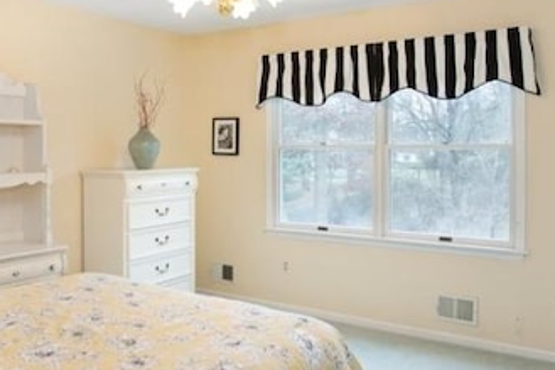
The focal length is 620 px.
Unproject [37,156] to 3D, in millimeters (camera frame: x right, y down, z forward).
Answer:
(-1610, -192, 4077)

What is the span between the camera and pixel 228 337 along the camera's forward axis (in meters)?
2.31

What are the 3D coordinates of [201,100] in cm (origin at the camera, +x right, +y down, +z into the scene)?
(-69, -75, 559)

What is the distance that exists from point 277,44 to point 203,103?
89 centimetres

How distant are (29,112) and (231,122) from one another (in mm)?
1838

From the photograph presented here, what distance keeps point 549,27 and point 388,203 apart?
1.55 metres

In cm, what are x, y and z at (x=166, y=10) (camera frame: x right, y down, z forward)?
(-85, -130, 472)

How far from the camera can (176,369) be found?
197 cm

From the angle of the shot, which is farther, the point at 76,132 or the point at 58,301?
the point at 76,132

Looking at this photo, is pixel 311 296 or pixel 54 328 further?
pixel 311 296

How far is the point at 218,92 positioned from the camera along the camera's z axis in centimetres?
549

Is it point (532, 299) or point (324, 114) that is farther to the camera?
point (324, 114)

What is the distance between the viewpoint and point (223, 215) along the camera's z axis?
5.52 m

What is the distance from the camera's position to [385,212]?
4.72 meters

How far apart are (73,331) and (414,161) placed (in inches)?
118

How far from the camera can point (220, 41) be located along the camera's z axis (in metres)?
5.47

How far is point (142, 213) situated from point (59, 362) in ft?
8.33

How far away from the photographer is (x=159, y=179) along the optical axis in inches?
184

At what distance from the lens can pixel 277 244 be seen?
17.1 ft

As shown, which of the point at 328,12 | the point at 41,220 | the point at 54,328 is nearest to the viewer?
the point at 54,328

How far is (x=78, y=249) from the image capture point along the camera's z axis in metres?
4.63

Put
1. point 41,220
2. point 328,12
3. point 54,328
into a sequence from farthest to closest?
point 328,12
point 41,220
point 54,328

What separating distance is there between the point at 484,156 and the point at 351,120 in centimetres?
105
